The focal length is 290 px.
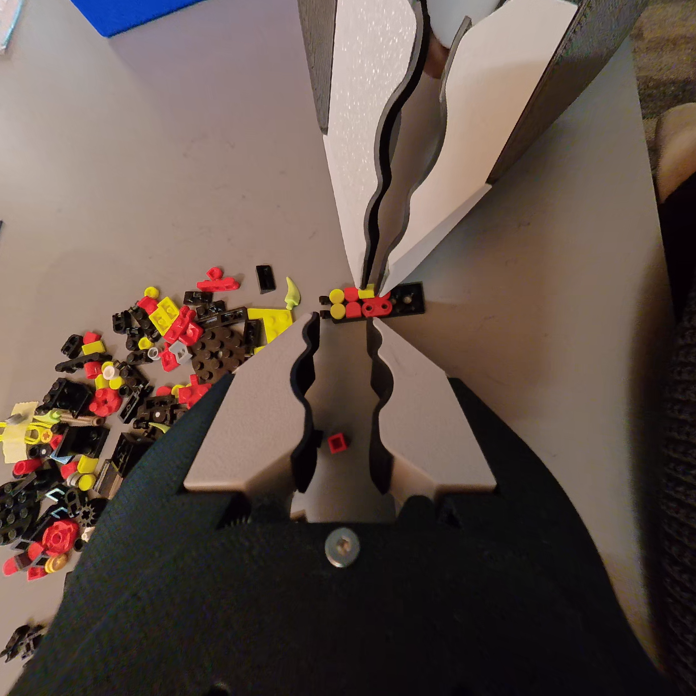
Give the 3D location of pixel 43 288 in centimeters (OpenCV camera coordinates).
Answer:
(-20.1, -3.9, 19.3)

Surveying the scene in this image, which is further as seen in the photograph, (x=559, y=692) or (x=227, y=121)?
(x=227, y=121)

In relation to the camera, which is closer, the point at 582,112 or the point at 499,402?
the point at 499,402

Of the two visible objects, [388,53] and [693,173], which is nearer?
[388,53]

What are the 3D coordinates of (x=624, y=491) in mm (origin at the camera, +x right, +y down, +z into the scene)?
(118, 61, 125)

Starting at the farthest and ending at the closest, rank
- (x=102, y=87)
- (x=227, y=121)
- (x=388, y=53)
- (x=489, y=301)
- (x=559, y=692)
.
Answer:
(x=102, y=87), (x=227, y=121), (x=489, y=301), (x=388, y=53), (x=559, y=692)

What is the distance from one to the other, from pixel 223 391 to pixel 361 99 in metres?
0.104

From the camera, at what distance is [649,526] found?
121mm

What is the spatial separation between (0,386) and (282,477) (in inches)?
9.11

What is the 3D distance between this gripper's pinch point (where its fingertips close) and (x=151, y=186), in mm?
170

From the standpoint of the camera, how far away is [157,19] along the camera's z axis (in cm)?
23.3

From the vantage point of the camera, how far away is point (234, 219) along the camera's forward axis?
184mm

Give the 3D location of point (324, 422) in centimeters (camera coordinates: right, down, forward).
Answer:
(-1.2, 3.8, 14.9)

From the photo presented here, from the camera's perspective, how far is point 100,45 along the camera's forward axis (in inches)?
9.33

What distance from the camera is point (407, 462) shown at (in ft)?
0.223

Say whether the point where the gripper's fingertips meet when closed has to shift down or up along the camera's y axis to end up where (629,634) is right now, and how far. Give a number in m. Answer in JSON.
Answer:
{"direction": "down", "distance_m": 0.058}

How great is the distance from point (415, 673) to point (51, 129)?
0.368 m

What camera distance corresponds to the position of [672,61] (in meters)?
0.912

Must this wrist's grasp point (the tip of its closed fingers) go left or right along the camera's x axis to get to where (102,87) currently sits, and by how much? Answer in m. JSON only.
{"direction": "left", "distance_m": 0.190}

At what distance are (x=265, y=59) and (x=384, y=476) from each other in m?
0.281

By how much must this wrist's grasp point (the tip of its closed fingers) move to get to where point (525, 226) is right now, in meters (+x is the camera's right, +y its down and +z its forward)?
(0.095, -0.050, 0.003)

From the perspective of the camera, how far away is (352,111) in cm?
9.9

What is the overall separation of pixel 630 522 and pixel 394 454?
0.128m

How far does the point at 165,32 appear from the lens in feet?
0.751

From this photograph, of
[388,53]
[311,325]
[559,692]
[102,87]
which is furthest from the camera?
[102,87]

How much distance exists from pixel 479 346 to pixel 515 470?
8.9 cm

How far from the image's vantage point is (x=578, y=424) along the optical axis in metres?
0.133
